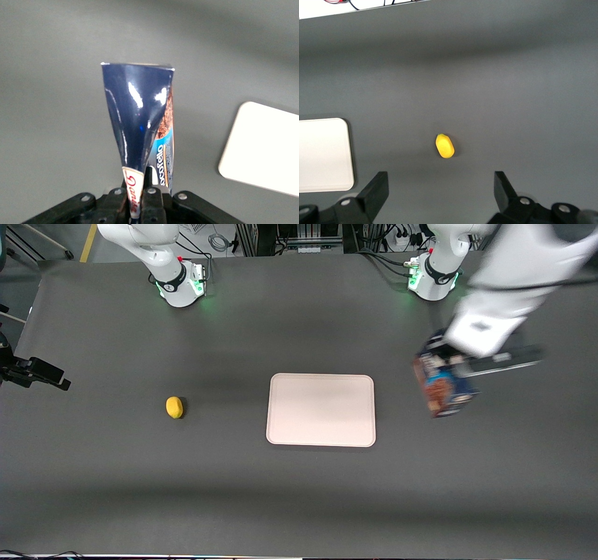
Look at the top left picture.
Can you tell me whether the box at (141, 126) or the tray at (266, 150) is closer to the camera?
The box, by the look of it.
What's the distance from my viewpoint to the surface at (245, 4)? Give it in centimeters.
Looks like 45.3 cm.
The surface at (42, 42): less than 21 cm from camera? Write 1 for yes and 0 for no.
0
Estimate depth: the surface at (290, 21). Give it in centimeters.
Approximately 45.4 cm.
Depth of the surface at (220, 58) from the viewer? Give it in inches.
I'd estimate 18.7 in.
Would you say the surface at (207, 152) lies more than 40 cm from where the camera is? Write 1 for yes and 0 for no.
1
